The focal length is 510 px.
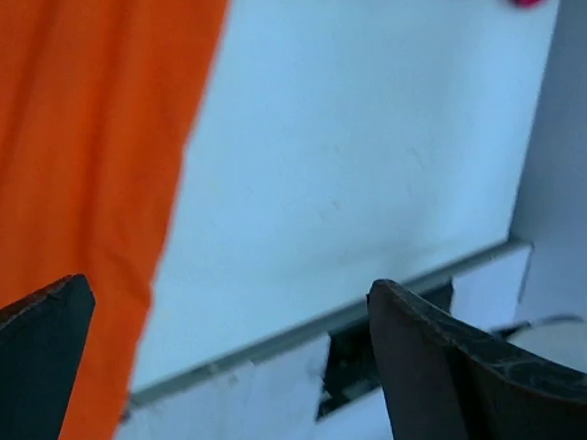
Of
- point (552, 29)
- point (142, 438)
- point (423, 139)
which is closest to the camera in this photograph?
point (142, 438)

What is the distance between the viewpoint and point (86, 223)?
0.282 meters

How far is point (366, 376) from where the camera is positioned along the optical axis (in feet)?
1.809

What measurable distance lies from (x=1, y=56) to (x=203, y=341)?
23.9 centimetres

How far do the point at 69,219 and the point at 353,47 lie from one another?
247 millimetres

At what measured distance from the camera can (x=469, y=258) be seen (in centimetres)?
63.3

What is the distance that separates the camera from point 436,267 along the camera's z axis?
586mm

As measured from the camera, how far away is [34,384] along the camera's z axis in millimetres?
108

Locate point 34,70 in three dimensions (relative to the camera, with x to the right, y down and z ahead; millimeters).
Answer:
(-128, -74, 243)

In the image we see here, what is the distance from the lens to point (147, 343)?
0.348 metres

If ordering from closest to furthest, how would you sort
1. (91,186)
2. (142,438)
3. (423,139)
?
(91,186)
(142,438)
(423,139)

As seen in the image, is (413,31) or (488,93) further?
(488,93)

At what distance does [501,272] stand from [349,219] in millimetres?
333

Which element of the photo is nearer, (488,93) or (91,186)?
(91,186)

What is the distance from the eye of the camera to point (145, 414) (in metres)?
0.359

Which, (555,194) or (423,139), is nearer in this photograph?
(423,139)

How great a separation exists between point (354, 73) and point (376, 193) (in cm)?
11.4

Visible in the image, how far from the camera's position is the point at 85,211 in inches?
11.09

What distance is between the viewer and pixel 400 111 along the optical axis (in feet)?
1.503

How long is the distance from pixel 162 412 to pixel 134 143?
8.02 inches

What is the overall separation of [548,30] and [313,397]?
18.51 inches

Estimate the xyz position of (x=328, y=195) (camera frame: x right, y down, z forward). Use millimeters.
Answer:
(28, -20, 429)

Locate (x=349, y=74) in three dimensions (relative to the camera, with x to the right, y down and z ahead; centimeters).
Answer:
(4.3, -11.2, 40.3)
